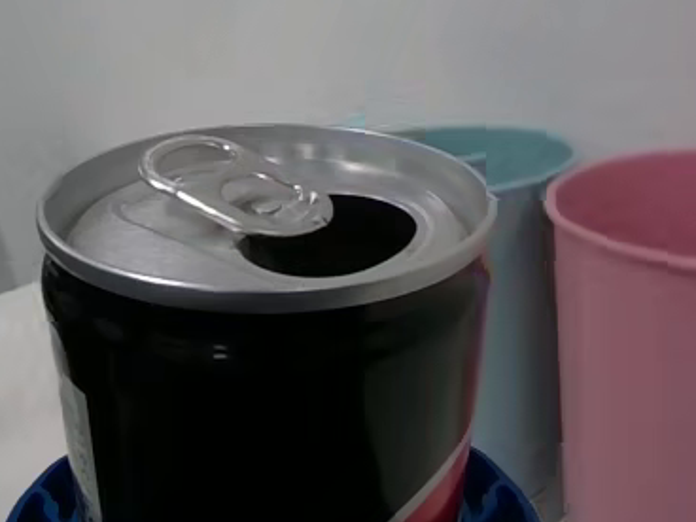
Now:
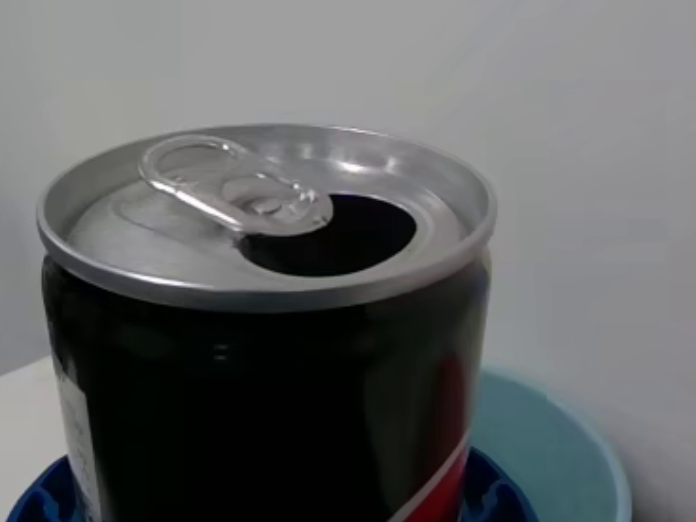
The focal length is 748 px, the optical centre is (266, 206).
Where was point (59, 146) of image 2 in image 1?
[121, 61]
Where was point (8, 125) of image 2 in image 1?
[70, 57]
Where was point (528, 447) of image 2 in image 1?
[511, 159]
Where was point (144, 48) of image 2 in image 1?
out of view
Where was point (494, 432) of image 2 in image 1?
[487, 157]
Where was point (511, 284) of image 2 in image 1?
[495, 54]
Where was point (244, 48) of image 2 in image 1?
out of view
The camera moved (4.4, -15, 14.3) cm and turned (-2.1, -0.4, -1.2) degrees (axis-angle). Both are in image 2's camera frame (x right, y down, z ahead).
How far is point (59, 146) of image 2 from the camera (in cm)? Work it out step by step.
In image 1: (121, 61)
Lens distortion: small
Without the rotation = (121, 61) rotated by (2.1, 0.4, 1.2) degrees = (129, 30)
Parallax in y = 30 - 146 = -116 px
Pixels from centre = 30 - 206 = -176 px
Depth = (focal length × move down - pixels from centre × move ahead) / parallax = (748 × (-15) - (-176) × 14.3) / (-116) = (-11220 - (-2516.8)) / (-116) = -8703.2 / (-116) = 75.0 cm
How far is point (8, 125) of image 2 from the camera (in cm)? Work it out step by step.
In image 1: (70, 57)
Lens distortion: small
Without the rotation = (70, 57) rotated by (2.1, 0.4, 1.2) degrees = (77, 25)
Parallax in y = 25 - 125 = -100 px
Pixels from centre = 25 - 206 = -181 px
Depth = (focal length × move down - pixels from centre × move ahead) / parallax = (748 × (-15) - (-181) × 14.3) / (-100) = (-11220 - (-2588.3)) / (-100) = -8631.7 / (-100) = 86.3 cm
